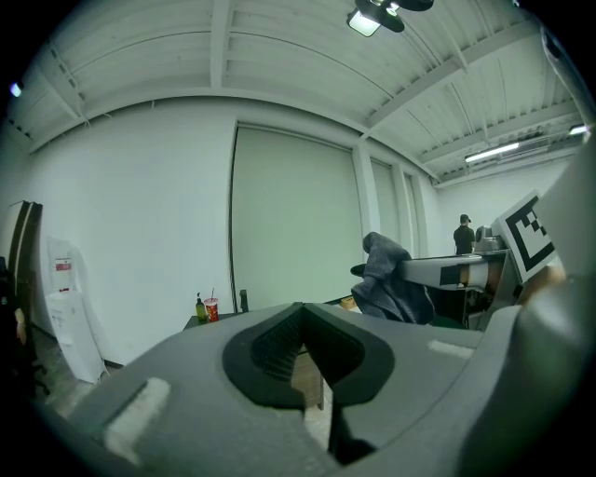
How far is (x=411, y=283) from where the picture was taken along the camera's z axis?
0.475 feet

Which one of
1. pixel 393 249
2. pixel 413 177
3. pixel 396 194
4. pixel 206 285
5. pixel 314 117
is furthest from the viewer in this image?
pixel 413 177

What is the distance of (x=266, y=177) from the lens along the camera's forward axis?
1256 millimetres

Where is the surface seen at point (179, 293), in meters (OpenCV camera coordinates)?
(-0.880, 0.433, 0.810)

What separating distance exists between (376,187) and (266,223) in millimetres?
1712

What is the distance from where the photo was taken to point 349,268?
5.117 ft

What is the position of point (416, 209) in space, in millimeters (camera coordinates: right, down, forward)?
(2452, -548, 2369)

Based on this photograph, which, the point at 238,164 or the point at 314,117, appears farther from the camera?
the point at 314,117

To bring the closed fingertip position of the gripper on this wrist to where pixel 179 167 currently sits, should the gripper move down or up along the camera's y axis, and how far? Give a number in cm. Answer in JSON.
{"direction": "up", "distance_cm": 59.3}

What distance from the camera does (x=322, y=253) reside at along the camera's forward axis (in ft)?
4.689

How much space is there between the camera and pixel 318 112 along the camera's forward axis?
1.217 meters

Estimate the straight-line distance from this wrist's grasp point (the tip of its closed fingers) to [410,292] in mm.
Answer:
141

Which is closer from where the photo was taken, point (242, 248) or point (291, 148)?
point (242, 248)

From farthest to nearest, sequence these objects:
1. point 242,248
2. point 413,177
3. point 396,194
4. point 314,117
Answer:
point 413,177, point 396,194, point 314,117, point 242,248

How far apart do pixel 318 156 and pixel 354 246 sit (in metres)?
1.144

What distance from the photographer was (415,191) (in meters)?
2.344

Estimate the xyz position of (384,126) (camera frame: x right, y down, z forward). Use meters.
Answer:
(1.192, -1.520, 1.468)

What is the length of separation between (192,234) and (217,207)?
0.904ft

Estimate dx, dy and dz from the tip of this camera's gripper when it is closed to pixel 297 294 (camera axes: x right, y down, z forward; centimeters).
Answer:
(-1.4, 52.1, 118.2)

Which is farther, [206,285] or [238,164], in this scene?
[238,164]

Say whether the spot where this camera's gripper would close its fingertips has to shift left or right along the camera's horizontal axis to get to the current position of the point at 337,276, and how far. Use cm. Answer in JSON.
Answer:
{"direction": "right", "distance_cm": 42.8}

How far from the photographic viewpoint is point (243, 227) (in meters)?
1.149

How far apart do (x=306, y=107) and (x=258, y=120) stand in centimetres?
52.2

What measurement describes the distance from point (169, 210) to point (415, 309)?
4.365 feet

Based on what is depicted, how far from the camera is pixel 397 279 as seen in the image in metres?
0.153

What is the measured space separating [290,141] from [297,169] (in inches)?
14.06

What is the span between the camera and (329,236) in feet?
4.842
